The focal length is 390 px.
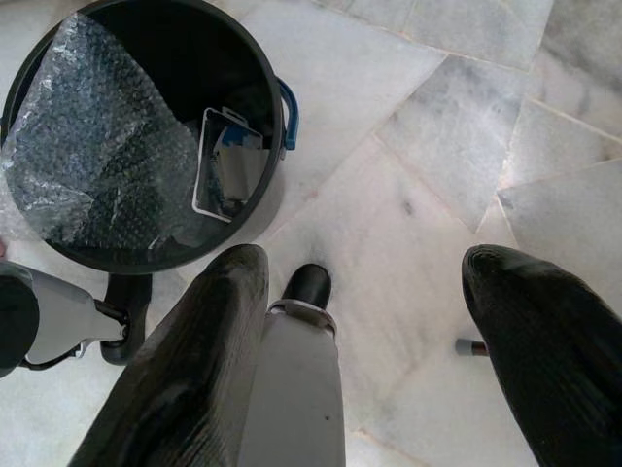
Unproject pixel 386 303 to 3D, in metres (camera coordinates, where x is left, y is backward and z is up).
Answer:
(-0.119, -0.625, -0.119)

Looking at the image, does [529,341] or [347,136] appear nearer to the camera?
[529,341]

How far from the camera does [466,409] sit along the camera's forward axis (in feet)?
2.012

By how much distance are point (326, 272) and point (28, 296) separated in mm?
369

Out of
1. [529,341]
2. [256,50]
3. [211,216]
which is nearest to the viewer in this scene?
[529,341]

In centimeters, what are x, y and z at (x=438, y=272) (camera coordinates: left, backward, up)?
(-20.2, -62.6, -7.2)

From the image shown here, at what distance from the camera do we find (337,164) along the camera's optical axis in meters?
0.637

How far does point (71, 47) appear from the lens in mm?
393

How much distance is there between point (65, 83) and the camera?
395 mm

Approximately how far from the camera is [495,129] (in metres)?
0.634

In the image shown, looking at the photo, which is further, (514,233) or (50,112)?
(514,233)

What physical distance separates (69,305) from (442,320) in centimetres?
50.4

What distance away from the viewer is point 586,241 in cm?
62.3

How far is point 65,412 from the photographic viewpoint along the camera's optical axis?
2.151 feet

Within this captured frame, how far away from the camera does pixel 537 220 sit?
62.9cm

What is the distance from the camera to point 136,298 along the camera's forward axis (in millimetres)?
575

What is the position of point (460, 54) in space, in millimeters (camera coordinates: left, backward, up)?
(-241, -639, 277)

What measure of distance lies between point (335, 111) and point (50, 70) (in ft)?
1.282

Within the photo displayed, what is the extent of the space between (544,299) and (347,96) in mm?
615

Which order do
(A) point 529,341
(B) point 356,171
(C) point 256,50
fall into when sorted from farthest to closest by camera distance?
(B) point 356,171 > (C) point 256,50 > (A) point 529,341

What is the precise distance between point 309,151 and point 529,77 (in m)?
0.371

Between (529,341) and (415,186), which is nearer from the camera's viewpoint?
(529,341)

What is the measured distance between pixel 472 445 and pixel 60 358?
586mm
